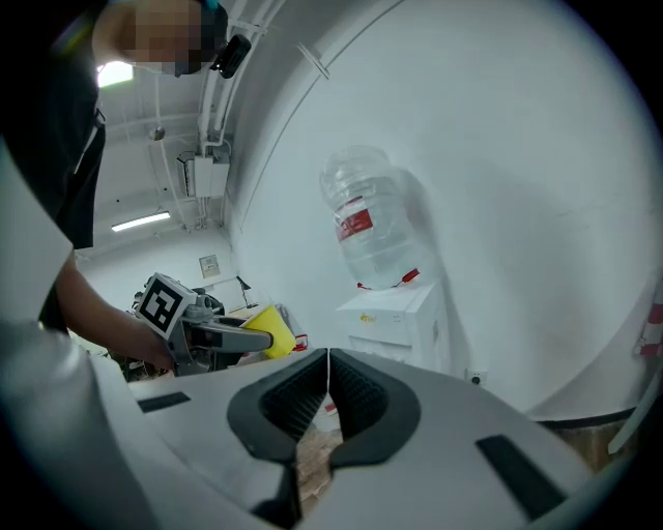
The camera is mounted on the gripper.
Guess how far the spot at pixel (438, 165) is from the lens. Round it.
42 cm
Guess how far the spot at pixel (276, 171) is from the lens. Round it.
115 cm
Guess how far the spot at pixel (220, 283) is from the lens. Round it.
311 cm
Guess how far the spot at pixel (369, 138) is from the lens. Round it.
56 cm
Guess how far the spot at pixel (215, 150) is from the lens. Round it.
156 cm
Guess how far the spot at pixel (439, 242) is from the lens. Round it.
49 cm
